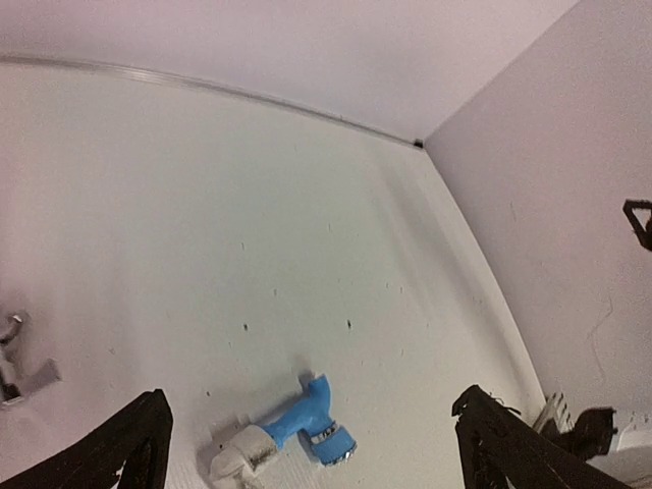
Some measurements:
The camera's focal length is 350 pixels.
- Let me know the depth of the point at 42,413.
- 0.178 meters
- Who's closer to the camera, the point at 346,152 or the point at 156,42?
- The point at 156,42
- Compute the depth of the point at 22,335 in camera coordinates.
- 0.196 meters
